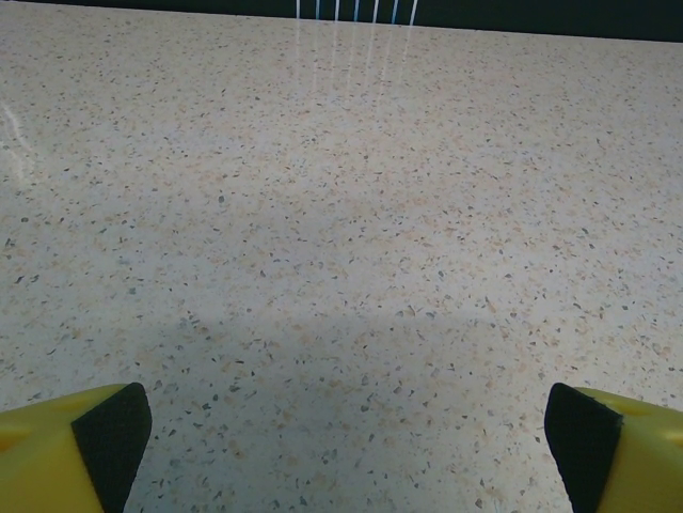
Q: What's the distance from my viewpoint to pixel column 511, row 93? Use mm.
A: Somewhere near 336 mm.
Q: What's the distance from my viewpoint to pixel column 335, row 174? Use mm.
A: Somewhere near 255 mm.
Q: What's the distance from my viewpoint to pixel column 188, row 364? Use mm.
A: Somewhere near 173 mm.
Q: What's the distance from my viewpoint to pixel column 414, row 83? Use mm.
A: Somewhere near 331 mm.
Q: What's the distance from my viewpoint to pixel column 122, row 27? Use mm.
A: Somewhere near 352 mm.
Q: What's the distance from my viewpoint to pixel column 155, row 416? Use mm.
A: Somewhere near 159 mm.
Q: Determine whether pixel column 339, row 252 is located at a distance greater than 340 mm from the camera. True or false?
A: False
